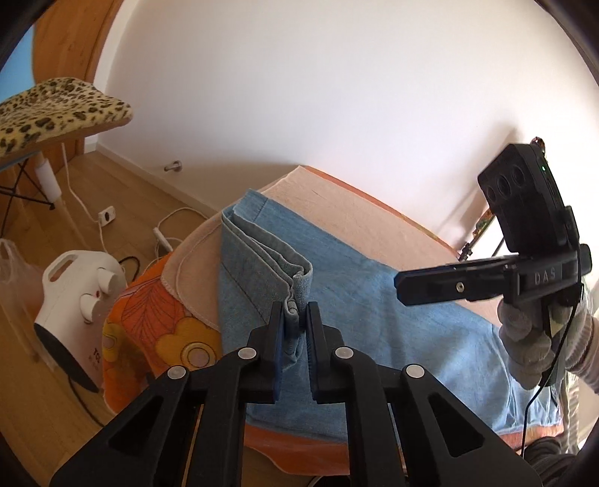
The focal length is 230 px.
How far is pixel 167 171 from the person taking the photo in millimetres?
764

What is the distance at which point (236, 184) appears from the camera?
0.721 metres

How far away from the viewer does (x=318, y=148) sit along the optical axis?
0.599 metres

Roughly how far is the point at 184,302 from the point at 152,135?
0.892 meters

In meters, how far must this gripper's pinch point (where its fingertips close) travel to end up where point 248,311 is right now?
0.042

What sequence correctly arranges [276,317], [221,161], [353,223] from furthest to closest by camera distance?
[221,161]
[353,223]
[276,317]

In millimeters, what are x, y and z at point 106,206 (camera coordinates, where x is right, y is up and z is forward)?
(-662, 160, 600)

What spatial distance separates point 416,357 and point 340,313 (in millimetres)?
96

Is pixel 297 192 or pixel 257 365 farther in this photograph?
pixel 297 192

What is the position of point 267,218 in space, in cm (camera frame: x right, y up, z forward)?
(-3.3, 3.8, 26.4)

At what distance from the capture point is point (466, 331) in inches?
10.06

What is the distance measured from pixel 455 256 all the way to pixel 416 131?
0.366 m

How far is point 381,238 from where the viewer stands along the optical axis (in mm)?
394

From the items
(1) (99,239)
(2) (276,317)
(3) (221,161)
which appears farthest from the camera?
(3) (221,161)

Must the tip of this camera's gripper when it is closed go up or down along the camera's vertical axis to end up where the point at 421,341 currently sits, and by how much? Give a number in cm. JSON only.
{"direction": "down", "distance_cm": 6.2}

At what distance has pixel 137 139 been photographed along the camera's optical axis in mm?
733

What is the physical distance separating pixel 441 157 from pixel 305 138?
39.1 cm

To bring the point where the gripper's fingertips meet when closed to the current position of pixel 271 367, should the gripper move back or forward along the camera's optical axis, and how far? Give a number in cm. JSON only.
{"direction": "back", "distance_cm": 5.8}

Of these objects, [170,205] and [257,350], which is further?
[170,205]

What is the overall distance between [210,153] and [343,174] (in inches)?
17.34

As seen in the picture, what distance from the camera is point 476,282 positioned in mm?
113

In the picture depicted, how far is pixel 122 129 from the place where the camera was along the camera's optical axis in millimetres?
725

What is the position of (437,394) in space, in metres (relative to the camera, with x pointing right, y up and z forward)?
(0.043, -0.043, 0.051)

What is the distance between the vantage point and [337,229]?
349 mm

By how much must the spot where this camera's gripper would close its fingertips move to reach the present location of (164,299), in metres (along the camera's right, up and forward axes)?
(-0.099, -0.001, 0.021)

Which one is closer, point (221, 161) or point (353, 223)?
point (353, 223)
